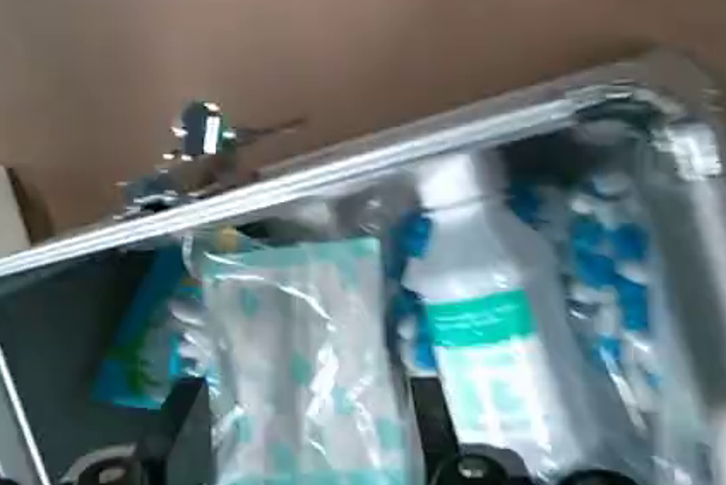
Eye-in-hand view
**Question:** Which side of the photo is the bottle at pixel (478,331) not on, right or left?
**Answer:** left

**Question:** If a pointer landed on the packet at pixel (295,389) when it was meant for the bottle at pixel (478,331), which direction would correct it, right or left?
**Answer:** right

